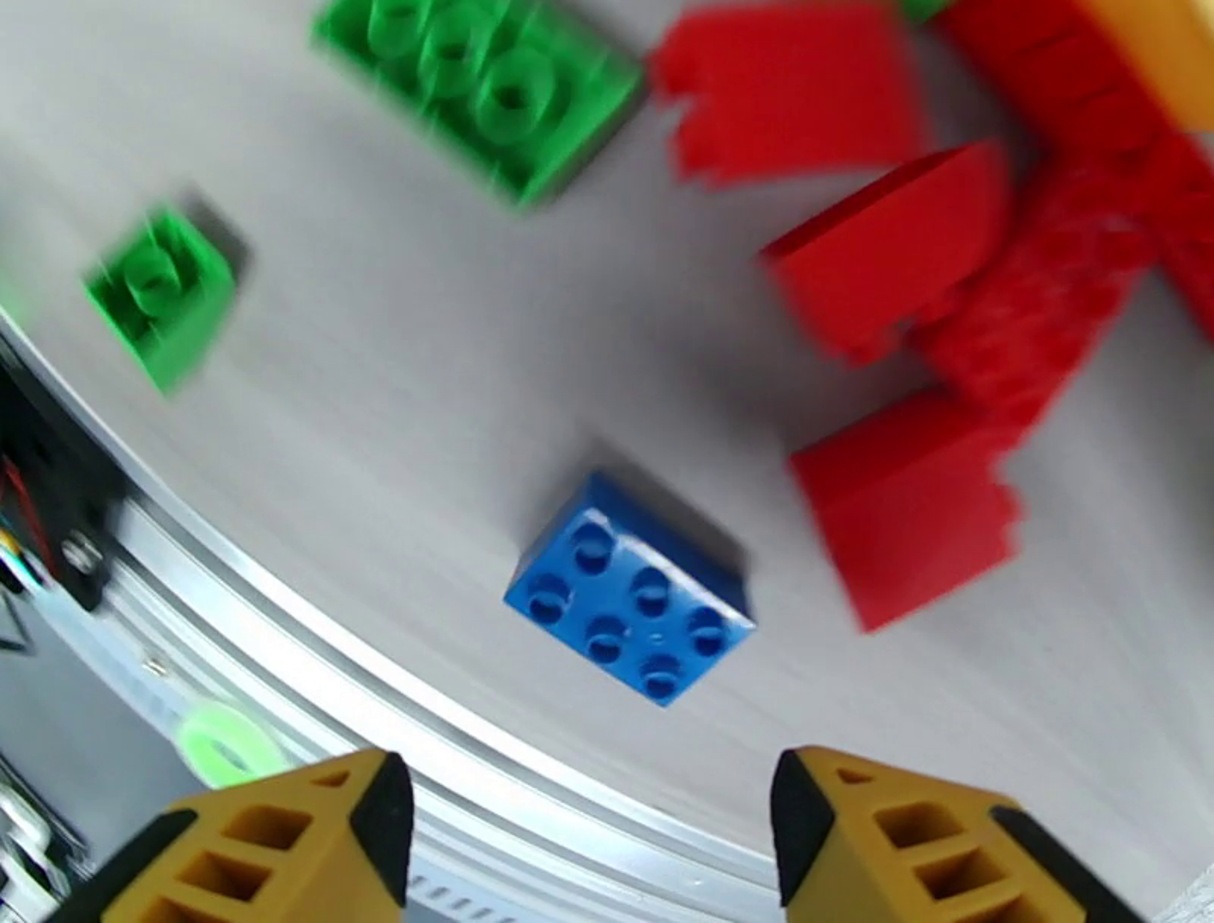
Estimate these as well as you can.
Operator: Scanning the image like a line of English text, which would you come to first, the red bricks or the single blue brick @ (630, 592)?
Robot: The single blue brick.
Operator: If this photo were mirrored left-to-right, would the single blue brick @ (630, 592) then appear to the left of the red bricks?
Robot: No.
